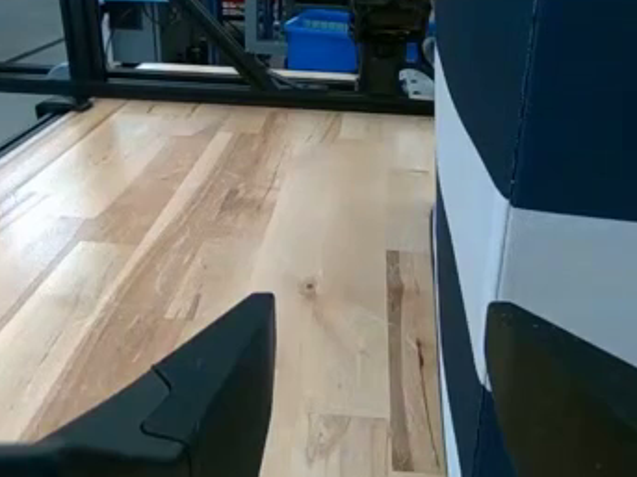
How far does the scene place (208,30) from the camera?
702 mm

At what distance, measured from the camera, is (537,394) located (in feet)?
0.280

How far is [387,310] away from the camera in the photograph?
0.376 meters

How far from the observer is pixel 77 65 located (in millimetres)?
742

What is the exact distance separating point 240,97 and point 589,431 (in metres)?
0.711

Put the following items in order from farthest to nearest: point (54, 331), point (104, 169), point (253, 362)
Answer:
point (104, 169) → point (54, 331) → point (253, 362)

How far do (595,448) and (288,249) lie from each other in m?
0.370

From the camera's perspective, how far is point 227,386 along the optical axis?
71 millimetres

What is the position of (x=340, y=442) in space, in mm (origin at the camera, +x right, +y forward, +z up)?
(10, 283, -95)

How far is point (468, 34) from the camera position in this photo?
0.194 m

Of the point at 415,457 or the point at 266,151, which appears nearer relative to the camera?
the point at 415,457

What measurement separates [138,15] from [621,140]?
2.843 m

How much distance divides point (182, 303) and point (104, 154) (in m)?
0.273

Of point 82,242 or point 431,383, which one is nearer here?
point 431,383

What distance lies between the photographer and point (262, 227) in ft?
1.532

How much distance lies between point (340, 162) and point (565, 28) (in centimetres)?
46.7

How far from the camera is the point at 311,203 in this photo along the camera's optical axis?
19.91 inches

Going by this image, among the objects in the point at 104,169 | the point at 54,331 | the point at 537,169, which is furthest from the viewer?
the point at 104,169

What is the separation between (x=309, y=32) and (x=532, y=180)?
7.131 feet

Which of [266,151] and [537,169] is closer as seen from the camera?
[537,169]

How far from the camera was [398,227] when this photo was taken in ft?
1.556

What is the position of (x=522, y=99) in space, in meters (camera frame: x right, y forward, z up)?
(0.046, 0.133, 0.031)

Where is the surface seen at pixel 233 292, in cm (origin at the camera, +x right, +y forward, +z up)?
(-5.5, 38.9, -3.4)
